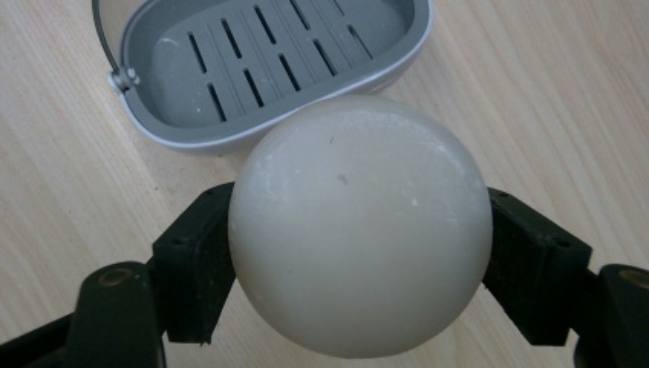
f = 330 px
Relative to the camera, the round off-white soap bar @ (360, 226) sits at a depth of 73 millimeters.
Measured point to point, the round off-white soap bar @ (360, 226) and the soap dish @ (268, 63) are 97 millimeters apart.
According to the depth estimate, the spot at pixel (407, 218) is 73 millimeters from the camera.
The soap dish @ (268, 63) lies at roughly 141 millimeters from the camera.
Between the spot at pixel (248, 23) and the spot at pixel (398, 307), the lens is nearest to the spot at pixel (398, 307).
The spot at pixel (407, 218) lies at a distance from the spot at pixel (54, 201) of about 187 millimeters.
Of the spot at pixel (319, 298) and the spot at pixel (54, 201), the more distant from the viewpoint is the spot at pixel (54, 201).
